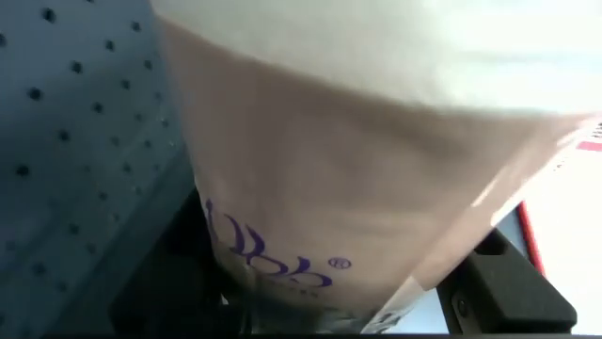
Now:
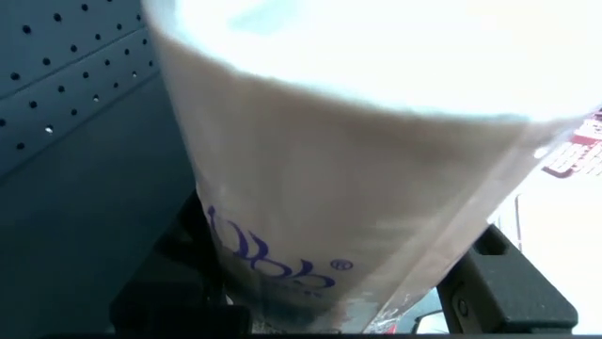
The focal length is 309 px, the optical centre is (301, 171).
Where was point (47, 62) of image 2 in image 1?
out of view
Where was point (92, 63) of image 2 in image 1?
[57, 198]
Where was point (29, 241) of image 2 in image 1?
out of view
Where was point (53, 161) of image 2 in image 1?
out of view
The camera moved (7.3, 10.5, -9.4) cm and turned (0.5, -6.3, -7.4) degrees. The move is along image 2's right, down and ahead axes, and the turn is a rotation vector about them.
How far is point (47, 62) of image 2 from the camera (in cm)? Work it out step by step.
Same point in image 1: out of view, so can't triangulate
Estimated depth ≈ 26.8 cm
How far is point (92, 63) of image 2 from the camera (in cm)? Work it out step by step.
Same point in image 1: (57, 198)
Lens distortion: small
Without the rotation = (57, 198) rotated by (-0.5, 6.3, 7.4) degrees = (106, 171)
Parallax in y = 171 − 63 = 108 px
Pixels from centre = 171 − 171 = 0 px
Depth = (focal length × move down − pixels from centre × move ahead) ÷ parallax = (309 × 10.5 − 0 × (-9.4)) ÷ 108 = (3244.5 − 0) ÷ 108 = 3244.5 ÷ 108 = 30.0 cm
